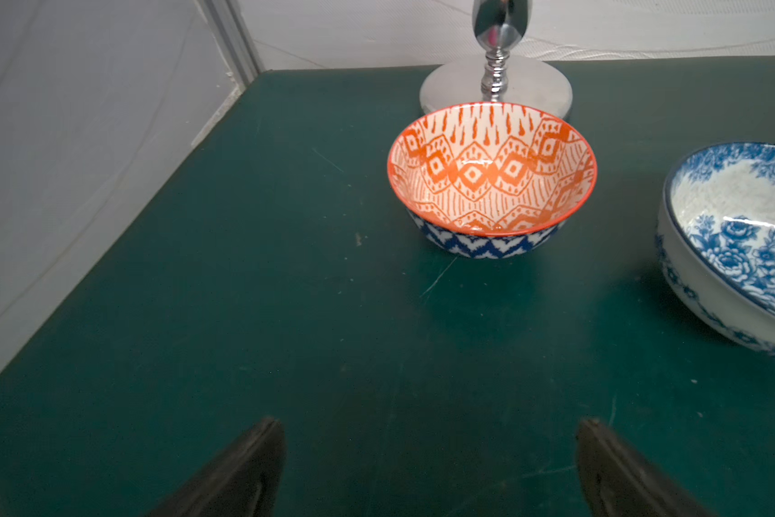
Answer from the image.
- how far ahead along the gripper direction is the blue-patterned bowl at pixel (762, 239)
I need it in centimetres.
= 10.7
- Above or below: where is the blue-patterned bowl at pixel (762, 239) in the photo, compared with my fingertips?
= above
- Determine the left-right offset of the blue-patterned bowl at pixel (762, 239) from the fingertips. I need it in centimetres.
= 20.0 right
